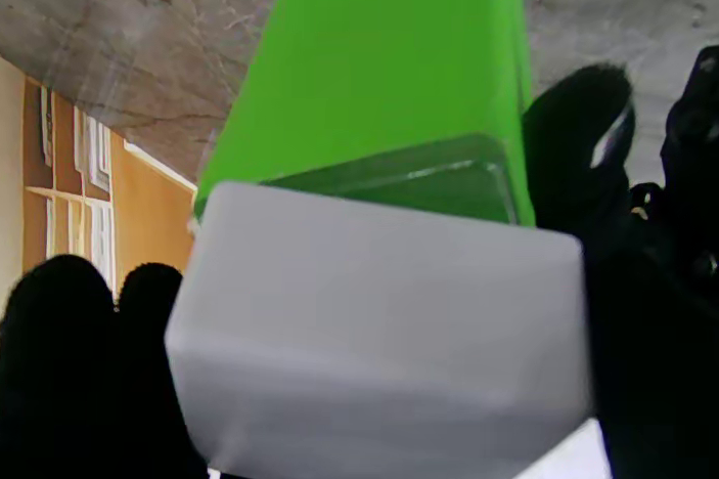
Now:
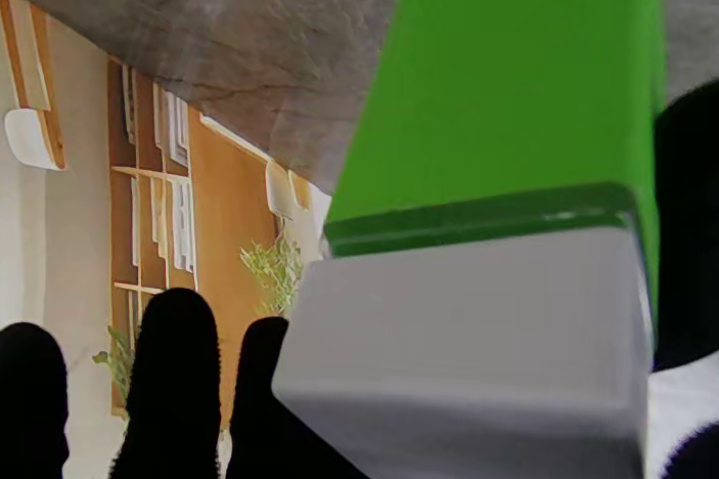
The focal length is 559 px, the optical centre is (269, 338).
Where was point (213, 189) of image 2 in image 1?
[136, 218]
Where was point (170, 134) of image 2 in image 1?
[91, 159]
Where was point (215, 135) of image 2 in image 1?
[139, 163]
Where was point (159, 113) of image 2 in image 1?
[79, 137]
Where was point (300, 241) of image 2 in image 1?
hidden
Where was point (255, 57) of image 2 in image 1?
[176, 85]
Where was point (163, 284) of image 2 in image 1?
hidden
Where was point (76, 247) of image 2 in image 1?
out of view
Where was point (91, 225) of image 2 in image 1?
[0, 246]
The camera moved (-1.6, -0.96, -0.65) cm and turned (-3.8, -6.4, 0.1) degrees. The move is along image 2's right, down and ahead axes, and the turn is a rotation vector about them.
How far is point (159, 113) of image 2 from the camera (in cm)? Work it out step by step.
Match in image 1: (79, 137)
Lens distortion: small
With the camera's turn undone = (79, 137) rotated by (3.8, 6.4, -0.1) degrees = (142, 101)
Parallax in x = 142 − 159 = -17 px
Pixels from centre = 142 − 269 = -127 px
Depth = (focal length × move right − pixels from centre × move ahead) ÷ parallax = (559 × (-1.6) − (-127) × (-0.65)) ÷ (-17) = (-894.4 − 82.55) ÷ (-17) = -976.95 ÷ (-17) = 57.5 cm
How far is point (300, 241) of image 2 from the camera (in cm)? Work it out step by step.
Match in image 1: hidden, so can't triangulate
Depth ≈ 78.4 cm
